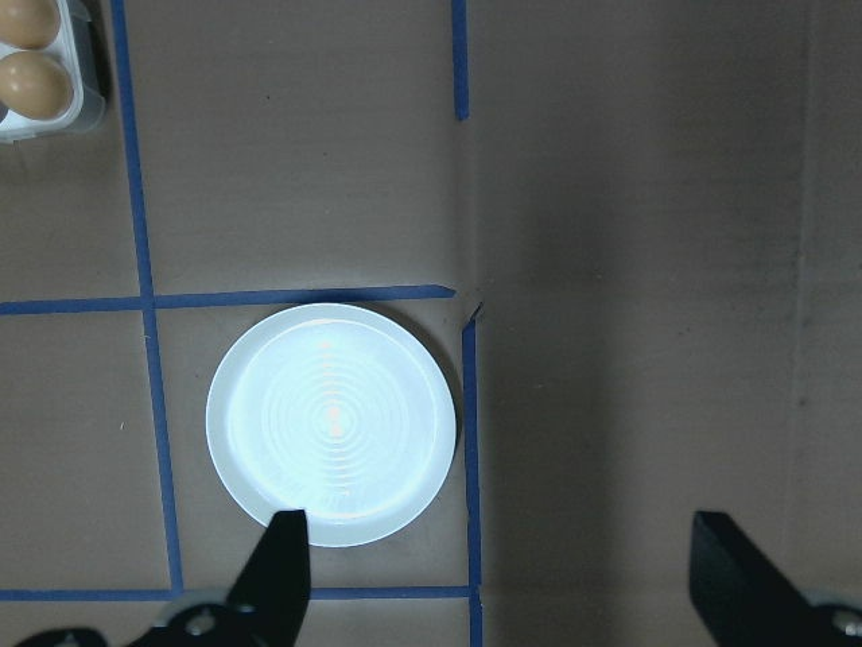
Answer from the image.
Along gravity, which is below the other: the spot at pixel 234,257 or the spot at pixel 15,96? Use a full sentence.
The one that's lower is the spot at pixel 234,257.
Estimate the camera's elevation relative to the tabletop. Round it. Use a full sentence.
The camera is 45 cm above the tabletop.
